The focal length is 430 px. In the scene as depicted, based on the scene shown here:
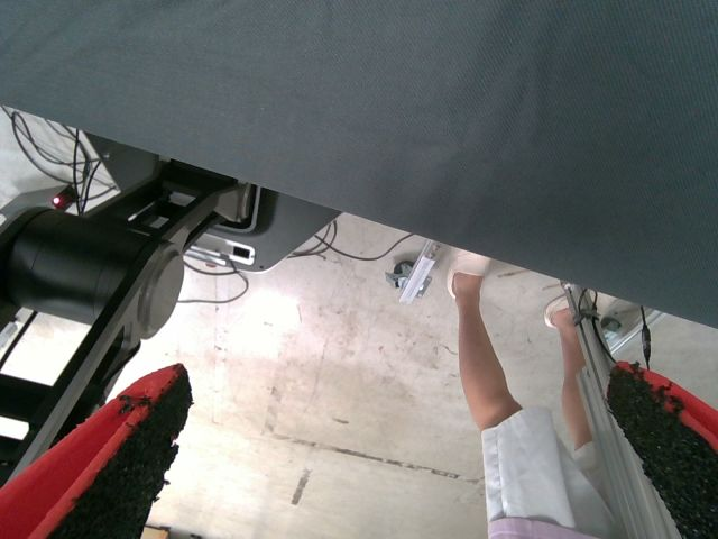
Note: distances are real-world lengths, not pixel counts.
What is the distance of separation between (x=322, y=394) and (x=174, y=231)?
5.026 feet

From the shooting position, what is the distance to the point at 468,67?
0.557ft

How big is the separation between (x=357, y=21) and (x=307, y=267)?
134.4 centimetres

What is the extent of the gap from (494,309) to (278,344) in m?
0.867

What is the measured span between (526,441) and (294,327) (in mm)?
1075

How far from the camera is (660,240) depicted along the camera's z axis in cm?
21.0

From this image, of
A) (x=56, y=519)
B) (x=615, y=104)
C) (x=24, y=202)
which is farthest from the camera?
(x=24, y=202)

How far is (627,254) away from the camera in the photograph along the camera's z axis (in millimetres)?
217

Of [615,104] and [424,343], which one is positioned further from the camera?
[424,343]

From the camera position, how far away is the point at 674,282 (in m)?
0.225

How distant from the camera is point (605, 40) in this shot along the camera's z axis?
0.157m

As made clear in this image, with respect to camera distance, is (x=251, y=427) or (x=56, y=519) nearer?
(x=56, y=519)

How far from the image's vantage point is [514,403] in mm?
943

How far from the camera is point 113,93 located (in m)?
0.193

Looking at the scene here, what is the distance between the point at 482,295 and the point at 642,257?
1.318 m

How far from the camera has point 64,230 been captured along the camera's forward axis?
486 mm

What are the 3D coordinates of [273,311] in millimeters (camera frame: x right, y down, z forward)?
(-330, 128, 1665)

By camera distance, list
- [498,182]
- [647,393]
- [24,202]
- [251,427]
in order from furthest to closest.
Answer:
1. [251,427]
2. [24,202]
3. [498,182]
4. [647,393]

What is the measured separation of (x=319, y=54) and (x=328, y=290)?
1.390 meters

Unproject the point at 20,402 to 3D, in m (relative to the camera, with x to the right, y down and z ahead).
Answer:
(-0.299, 0.110, 0.378)

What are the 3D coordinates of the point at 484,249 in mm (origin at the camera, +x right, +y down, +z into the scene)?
(65, -15, 227)

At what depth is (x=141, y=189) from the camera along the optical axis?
0.702 metres

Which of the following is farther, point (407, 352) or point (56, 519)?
point (407, 352)
